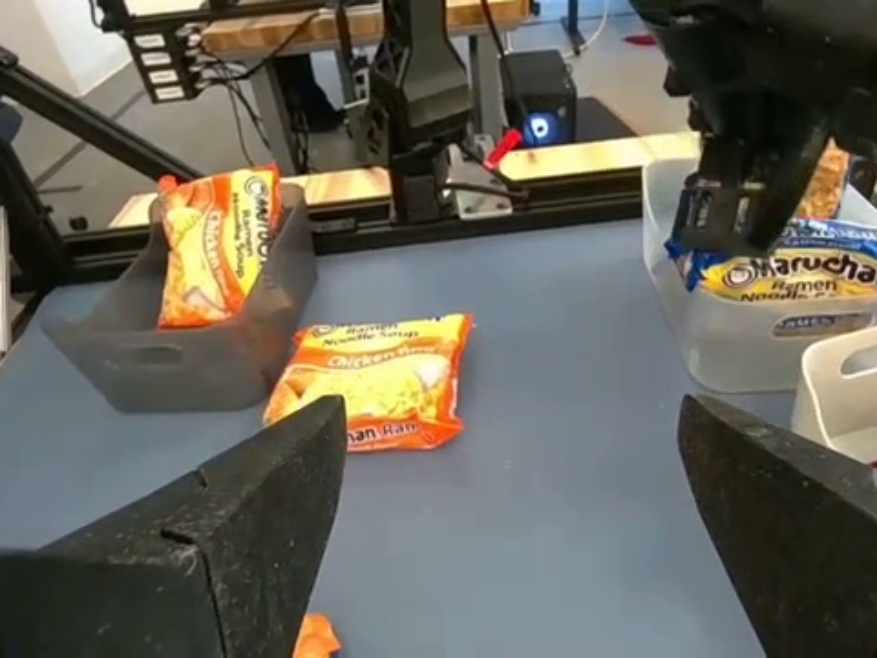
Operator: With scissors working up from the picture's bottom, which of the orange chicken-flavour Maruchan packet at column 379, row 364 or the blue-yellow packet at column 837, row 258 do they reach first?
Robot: the orange chicken-flavour Maruchan packet
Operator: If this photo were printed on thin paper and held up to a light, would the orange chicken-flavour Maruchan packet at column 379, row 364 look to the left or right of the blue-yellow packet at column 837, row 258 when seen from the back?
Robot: right
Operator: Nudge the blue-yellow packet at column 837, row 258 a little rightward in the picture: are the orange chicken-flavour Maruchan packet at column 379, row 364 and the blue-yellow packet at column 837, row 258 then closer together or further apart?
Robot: further apart
